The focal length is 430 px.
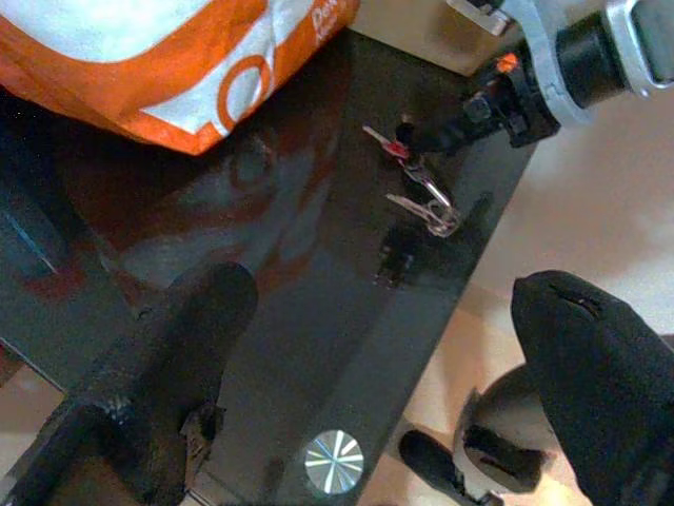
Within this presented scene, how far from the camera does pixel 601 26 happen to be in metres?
0.216

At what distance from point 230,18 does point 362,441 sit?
0.266 m

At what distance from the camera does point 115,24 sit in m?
0.230

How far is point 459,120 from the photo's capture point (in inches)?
10.79

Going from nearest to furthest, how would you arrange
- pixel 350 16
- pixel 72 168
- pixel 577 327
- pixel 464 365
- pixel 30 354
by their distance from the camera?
pixel 577 327 < pixel 30 354 < pixel 72 168 < pixel 350 16 < pixel 464 365

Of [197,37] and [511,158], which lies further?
[511,158]

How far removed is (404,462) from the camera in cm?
71.6

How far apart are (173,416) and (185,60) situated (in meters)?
0.257

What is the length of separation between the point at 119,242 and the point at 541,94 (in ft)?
0.895

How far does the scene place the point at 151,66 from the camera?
0.256 meters

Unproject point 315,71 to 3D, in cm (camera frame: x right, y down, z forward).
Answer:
(-2.2, -16.8, 39.2)

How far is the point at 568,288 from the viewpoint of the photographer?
86 millimetres

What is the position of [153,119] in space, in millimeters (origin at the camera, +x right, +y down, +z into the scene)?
(-124, -89, 283)

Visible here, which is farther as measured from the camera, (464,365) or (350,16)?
(464,365)

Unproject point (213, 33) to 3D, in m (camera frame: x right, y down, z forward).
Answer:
(-0.080, -0.139, 0.268)

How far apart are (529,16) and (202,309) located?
237 mm

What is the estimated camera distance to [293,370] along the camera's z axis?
240 mm

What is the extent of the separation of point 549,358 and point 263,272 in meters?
0.208

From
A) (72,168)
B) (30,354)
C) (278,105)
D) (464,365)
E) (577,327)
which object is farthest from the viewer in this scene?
(464,365)

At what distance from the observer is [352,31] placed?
1.428 ft

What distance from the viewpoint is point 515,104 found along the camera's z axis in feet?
0.831

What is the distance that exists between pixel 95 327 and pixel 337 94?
10.39 inches
